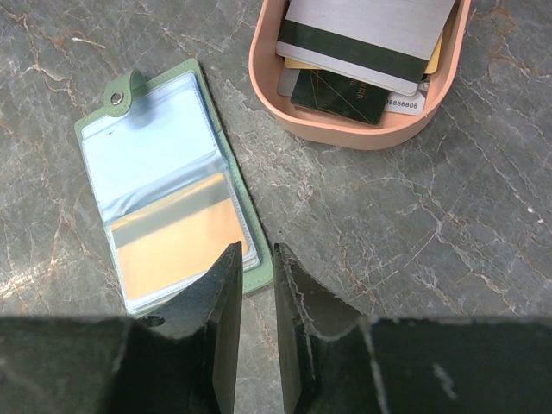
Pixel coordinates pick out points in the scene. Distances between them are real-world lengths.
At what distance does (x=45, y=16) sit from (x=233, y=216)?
0.776 ft

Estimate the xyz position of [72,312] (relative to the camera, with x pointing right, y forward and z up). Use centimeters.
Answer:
(-14.2, 25.3, -7.4)

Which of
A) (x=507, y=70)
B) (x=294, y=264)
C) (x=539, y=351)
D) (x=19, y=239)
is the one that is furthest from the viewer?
(x=19, y=239)

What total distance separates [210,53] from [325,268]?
0.533 ft

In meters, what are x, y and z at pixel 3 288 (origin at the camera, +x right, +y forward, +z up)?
(-0.205, 0.270, -0.061)

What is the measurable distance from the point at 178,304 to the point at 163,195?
16.2 centimetres

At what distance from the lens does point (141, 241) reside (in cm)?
23.6

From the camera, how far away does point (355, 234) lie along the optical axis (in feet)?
0.709

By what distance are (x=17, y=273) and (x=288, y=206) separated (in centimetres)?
21.0

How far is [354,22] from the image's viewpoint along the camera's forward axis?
210 millimetres

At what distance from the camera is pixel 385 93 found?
0.691 ft

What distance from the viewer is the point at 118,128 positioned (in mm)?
251

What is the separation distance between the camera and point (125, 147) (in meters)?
0.247

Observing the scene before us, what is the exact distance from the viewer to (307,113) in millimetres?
225

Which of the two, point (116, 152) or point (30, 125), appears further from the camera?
point (30, 125)

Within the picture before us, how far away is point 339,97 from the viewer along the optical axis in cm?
21.7

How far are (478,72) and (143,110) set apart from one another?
8.11 inches

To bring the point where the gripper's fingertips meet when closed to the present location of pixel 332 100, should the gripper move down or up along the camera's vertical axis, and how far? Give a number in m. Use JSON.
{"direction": "up", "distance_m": 0.079}

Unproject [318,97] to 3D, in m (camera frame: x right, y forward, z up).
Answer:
(0.025, 0.219, 0.064)

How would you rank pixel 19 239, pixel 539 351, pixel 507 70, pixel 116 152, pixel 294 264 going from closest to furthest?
pixel 539 351, pixel 294 264, pixel 507 70, pixel 116 152, pixel 19 239

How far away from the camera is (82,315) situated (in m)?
0.251

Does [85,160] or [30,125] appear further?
[30,125]

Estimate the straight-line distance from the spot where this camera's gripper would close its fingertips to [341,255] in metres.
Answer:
0.082

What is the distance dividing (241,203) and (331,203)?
0.181 feet

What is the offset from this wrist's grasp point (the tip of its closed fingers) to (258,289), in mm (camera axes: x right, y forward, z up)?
(-3, 76, -33)

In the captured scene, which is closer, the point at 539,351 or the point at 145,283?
the point at 539,351

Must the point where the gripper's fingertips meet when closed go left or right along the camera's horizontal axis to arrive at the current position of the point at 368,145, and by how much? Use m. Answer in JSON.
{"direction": "right", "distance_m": 0.056}
